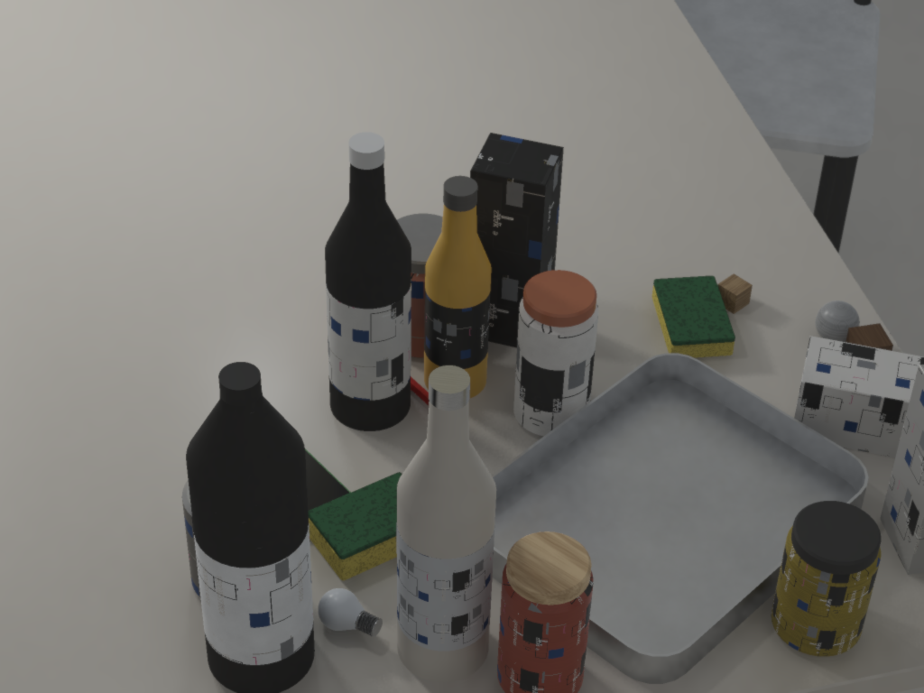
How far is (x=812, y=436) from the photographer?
169.8 cm

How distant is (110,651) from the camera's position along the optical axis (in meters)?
1.534

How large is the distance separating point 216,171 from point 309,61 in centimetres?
23.6

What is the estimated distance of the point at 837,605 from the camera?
1496mm

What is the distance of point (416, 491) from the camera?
4.577 ft

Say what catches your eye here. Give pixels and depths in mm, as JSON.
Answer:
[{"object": "jar", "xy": [554, 349], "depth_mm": 1652}, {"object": "box", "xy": [516, 221], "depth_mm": 1721}]

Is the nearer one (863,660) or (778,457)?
(863,660)

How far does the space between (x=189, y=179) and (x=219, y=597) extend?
700 mm

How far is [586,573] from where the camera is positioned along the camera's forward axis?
1.421 m

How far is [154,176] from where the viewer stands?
79.43 inches

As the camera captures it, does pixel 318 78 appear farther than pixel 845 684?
Yes

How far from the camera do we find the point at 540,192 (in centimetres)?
169.1

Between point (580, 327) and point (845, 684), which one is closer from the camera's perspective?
point (845, 684)

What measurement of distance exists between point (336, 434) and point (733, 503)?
36.9 cm

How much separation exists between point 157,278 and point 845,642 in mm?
784

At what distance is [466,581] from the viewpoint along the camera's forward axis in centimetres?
144.1

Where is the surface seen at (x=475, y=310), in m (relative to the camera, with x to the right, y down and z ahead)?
(0.013, -0.032, 1.697)

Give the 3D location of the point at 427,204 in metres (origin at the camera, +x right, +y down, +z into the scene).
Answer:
(-0.037, -0.152, 1.991)
